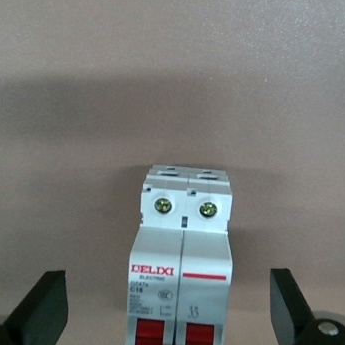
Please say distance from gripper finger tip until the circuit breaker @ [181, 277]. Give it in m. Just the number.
0.029
